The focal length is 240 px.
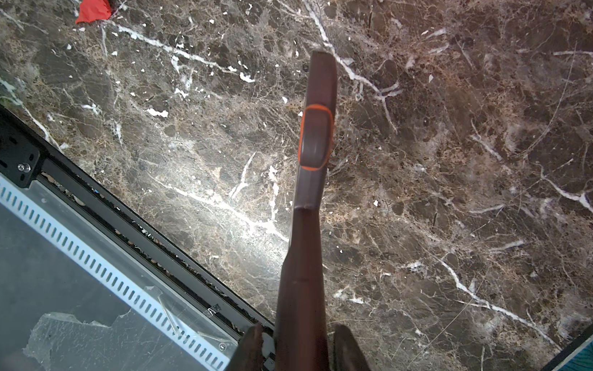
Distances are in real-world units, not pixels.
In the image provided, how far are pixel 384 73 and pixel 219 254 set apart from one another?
12.70 inches

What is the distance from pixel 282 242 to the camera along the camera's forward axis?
0.345 meters

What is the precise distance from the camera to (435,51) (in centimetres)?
30.5

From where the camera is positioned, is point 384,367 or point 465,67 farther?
point 384,367

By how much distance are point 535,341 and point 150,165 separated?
23.04 inches

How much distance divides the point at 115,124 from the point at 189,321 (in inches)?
11.67

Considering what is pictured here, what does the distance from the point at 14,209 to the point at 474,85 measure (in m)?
0.686

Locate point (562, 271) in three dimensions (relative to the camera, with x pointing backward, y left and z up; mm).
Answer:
(-310, -345, -104)

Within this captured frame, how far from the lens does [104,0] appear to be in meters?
0.333

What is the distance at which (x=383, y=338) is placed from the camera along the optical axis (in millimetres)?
342

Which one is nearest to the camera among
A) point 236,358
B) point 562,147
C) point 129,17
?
point 236,358

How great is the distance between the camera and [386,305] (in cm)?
33.8

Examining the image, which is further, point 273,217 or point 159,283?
point 159,283

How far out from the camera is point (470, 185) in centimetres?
31.3

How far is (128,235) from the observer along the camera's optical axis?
36.9 cm

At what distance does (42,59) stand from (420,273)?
1.983ft

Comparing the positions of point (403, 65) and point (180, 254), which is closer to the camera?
point (403, 65)

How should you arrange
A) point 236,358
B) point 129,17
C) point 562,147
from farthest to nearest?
1. point 129,17
2. point 562,147
3. point 236,358

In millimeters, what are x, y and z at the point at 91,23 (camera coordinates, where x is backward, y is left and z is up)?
(-345, 281, 206)

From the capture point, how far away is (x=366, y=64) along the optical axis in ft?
1.030

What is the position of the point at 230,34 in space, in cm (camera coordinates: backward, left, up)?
(-32.8, 8.6, 18.2)

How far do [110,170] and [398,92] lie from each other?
41.8 cm

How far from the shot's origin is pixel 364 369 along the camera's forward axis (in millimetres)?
66
